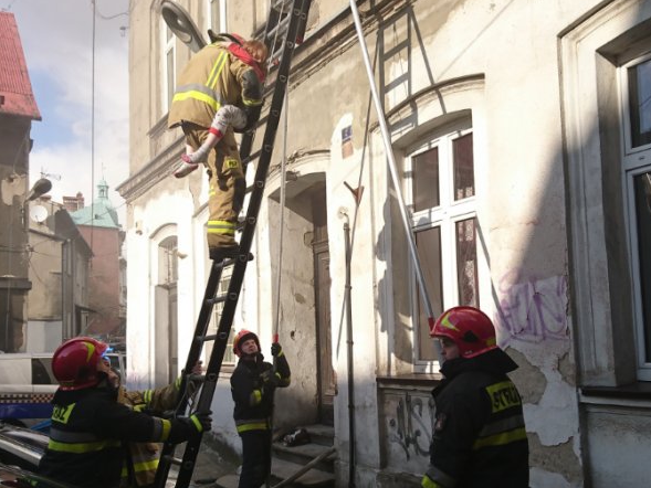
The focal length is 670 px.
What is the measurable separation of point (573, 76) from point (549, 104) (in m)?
0.24

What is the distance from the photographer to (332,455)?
6574 millimetres

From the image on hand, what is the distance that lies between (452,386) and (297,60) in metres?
5.57

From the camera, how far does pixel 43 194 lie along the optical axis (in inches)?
723

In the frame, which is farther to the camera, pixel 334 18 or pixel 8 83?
pixel 8 83

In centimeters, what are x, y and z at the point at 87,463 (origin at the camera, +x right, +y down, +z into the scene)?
(-122, 113, 343)

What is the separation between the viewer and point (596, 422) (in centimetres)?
422

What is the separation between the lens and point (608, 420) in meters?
4.14

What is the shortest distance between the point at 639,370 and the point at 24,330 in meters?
15.5

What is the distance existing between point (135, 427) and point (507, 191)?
3.13m

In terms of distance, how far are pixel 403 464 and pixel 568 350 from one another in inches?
80.7

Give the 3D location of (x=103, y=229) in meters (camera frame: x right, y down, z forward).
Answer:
(-14.36, -0.93, 43.81)

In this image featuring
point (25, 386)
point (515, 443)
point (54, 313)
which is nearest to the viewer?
point (515, 443)

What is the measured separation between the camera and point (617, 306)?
429cm

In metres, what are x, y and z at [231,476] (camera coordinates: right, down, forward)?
(-1.05, 2.61, 7.40)

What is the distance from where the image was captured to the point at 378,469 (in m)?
5.94

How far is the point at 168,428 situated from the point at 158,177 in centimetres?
867

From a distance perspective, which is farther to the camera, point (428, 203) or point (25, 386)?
point (25, 386)

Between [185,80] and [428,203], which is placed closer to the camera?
[185,80]

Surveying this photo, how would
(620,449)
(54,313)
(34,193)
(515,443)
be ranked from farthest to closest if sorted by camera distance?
(54,313)
(34,193)
(620,449)
(515,443)

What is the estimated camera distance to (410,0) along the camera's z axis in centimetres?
609

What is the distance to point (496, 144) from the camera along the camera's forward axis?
512cm

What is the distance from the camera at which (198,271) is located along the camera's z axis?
10193 mm
